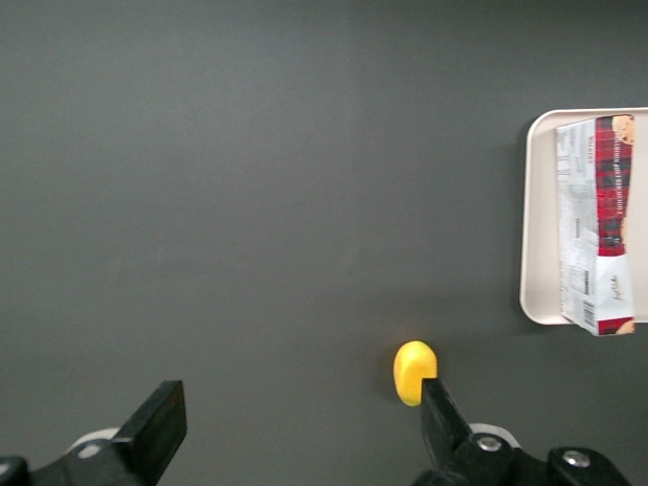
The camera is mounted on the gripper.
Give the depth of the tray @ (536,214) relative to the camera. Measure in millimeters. 501
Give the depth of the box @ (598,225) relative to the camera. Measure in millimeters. 423
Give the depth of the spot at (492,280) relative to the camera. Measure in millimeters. 512
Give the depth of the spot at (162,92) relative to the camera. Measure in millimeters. 494
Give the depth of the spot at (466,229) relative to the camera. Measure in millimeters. 507
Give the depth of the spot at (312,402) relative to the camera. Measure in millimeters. 534
